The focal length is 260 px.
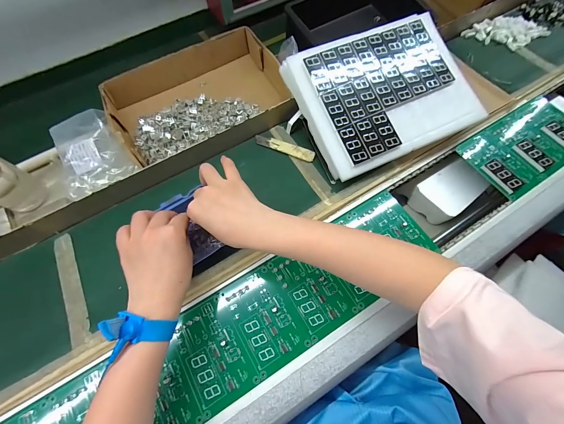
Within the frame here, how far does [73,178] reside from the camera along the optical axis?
0.536m

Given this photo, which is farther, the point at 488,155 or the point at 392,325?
the point at 488,155

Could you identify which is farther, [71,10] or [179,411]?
[71,10]

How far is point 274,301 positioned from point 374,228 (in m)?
0.188

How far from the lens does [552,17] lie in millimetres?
567

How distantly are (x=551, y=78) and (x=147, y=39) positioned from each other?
1.837m

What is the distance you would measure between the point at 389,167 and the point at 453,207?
153 millimetres

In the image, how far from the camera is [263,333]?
0.347m

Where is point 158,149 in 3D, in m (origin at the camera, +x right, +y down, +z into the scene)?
(-0.261, -0.132, 0.556)

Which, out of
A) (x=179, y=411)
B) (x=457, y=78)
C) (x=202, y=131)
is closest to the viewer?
(x=179, y=411)

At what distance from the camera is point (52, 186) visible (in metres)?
0.558

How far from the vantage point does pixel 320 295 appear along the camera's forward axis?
36.5 cm

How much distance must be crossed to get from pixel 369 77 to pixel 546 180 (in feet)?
1.075

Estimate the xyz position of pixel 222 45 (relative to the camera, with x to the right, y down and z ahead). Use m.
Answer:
(-0.139, -0.385, 0.608)

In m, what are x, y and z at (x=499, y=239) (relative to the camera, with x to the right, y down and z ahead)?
(0.316, 0.039, 0.381)

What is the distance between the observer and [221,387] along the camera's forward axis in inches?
12.73

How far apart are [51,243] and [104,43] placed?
5.309 ft

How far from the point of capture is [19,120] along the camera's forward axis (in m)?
1.319

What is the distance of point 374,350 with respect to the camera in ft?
1.080

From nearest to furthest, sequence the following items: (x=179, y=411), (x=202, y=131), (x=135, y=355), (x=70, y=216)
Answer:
(x=135, y=355), (x=179, y=411), (x=70, y=216), (x=202, y=131)

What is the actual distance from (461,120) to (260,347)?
0.456 meters

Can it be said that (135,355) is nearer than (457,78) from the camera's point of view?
Yes

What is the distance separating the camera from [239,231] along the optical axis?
0.948ft
